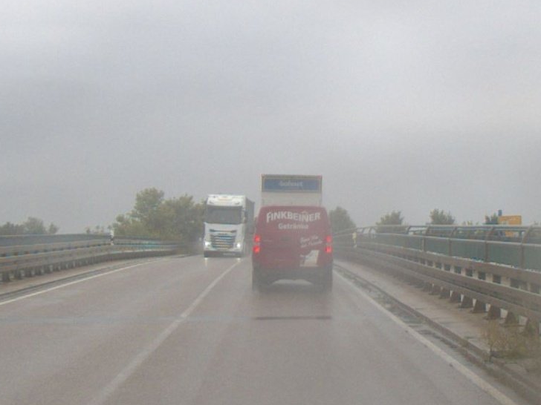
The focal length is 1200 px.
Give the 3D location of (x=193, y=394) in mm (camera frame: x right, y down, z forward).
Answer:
(-673, 1620, 10577)

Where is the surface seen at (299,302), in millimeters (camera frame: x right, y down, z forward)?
(647, 2097, 26398)

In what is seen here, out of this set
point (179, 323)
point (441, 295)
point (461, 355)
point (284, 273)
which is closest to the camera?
point (461, 355)

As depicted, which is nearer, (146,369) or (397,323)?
(146,369)

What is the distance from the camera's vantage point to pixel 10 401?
10.3m

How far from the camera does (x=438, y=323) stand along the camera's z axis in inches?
714

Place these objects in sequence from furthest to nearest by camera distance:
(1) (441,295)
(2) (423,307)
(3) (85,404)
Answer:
1. (1) (441,295)
2. (2) (423,307)
3. (3) (85,404)

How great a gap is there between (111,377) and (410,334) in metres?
5.95

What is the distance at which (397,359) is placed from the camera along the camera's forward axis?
43.5 ft

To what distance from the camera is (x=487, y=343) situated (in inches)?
525

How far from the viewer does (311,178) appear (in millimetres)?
49638

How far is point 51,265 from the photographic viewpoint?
34.7 m

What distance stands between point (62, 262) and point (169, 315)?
18.2 m

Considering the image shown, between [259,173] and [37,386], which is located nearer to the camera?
[37,386]

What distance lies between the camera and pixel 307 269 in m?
26.3

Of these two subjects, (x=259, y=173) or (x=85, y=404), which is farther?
(x=259, y=173)

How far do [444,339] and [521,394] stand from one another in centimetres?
518

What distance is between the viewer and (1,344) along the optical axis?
15.2 m

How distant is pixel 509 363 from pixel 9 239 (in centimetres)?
2308

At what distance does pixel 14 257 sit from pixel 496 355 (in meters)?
17.6

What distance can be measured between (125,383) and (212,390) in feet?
2.86

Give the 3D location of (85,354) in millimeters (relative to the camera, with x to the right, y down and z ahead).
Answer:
(-2118, 1667, 13832)

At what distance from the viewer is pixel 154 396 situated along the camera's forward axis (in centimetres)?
1053
